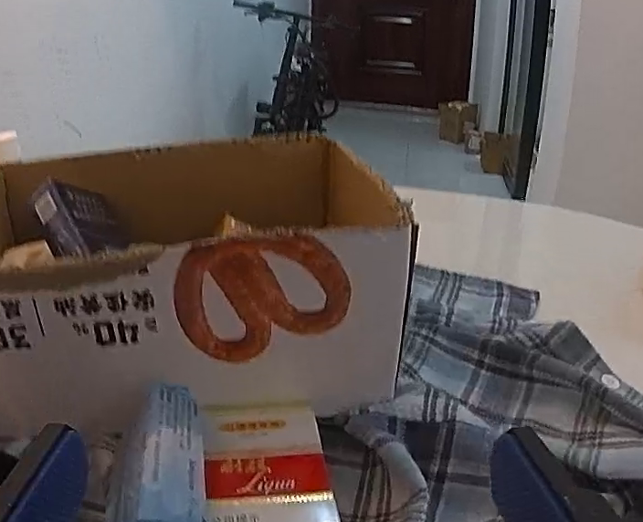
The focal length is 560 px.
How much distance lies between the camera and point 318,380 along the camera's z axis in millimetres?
238

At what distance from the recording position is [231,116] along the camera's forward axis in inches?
96.86

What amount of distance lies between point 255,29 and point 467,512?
9.113ft

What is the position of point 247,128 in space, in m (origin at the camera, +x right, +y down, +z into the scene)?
(-0.364, -0.660, 2.719)

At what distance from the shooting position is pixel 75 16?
1190 mm

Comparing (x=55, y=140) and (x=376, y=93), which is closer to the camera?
(x=55, y=140)

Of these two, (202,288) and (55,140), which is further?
(55,140)

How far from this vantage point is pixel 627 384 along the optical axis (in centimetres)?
29.1

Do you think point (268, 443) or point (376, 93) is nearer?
point (268, 443)

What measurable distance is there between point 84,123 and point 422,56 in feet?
10.310

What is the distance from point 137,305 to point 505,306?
0.245m

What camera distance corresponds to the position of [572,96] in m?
1.406

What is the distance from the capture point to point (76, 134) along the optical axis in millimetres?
1293

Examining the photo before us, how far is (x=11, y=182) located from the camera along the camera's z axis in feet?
0.972

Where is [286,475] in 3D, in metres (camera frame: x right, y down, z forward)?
(-0.013, 0.081, 0.202)

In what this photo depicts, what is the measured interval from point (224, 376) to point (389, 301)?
0.247ft

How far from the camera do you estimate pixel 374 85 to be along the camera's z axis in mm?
4073

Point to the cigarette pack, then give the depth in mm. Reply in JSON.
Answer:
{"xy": [268, 508], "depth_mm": 187}
